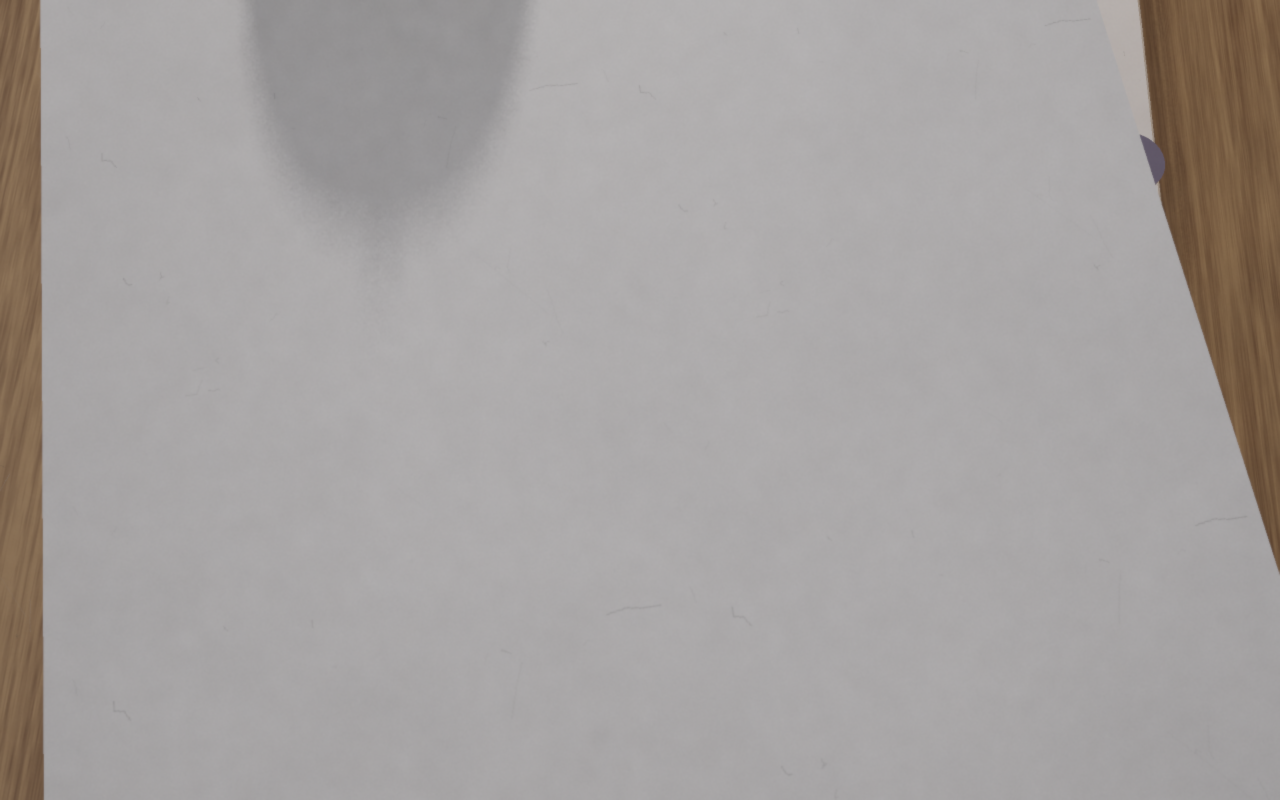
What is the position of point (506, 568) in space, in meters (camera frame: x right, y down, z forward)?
(-0.029, 0.036, 0.284)

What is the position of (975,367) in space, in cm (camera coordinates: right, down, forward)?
(7.7, -0.7, 30.1)

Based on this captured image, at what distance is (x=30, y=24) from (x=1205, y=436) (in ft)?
5.201

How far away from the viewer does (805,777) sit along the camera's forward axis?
0.271 meters

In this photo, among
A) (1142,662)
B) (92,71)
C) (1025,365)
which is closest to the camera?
(1142,662)

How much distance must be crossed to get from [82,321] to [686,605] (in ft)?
0.502

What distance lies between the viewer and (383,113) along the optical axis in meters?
0.321

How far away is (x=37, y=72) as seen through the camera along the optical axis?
1534mm

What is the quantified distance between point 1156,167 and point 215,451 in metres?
0.473

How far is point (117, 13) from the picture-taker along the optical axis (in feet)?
1.083

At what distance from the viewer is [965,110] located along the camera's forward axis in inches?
12.74

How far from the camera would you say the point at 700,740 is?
0.273m

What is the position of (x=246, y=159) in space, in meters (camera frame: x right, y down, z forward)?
(-0.095, -0.058, 0.317)

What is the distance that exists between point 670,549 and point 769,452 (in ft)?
0.103

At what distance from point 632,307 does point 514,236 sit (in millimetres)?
33

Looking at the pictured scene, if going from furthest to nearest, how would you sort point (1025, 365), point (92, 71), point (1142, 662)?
point (92, 71) > point (1025, 365) > point (1142, 662)

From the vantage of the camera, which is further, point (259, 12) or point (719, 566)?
point (259, 12)

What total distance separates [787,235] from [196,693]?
16.7 cm

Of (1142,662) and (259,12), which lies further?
(259,12)

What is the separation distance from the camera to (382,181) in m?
0.315

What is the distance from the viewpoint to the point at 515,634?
0.918ft

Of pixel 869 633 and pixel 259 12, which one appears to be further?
pixel 259 12

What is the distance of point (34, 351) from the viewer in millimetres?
1419
